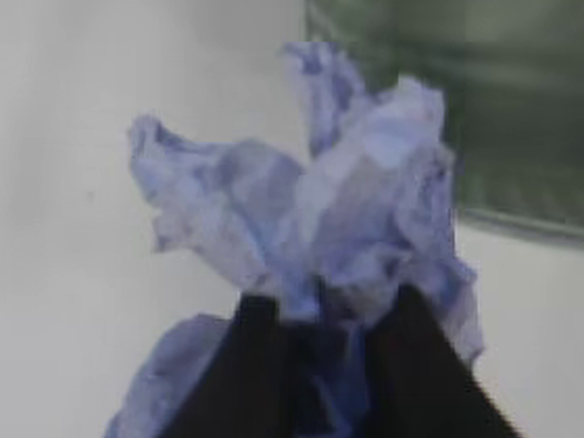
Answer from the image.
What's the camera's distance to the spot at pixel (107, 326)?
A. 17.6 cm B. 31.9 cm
B
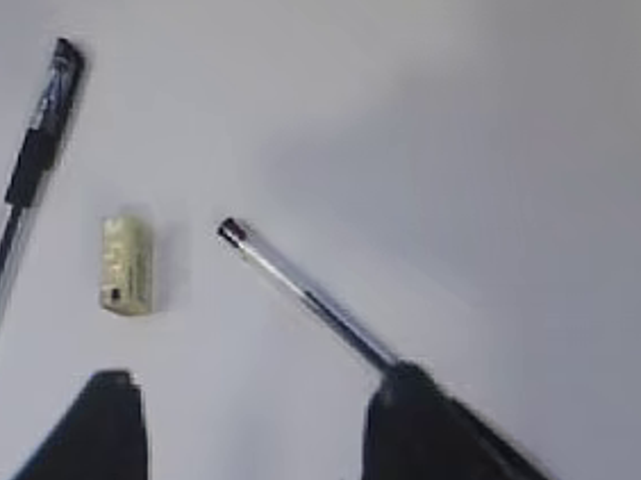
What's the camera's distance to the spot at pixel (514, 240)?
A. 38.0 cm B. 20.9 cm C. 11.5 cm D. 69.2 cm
A
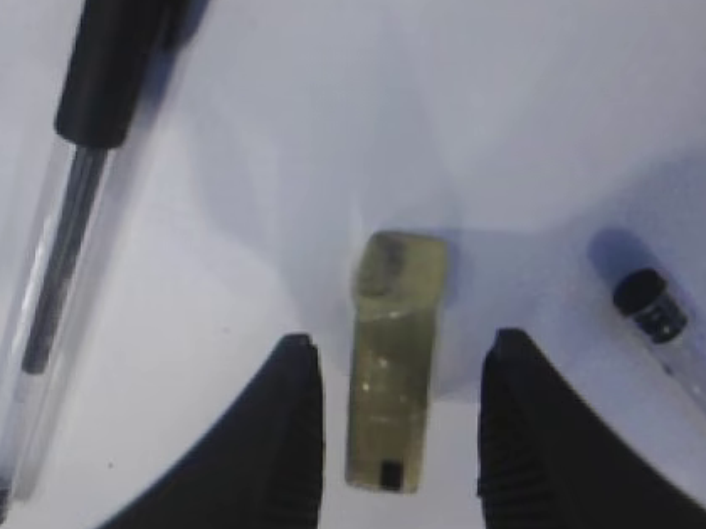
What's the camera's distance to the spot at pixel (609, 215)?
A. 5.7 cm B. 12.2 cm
B
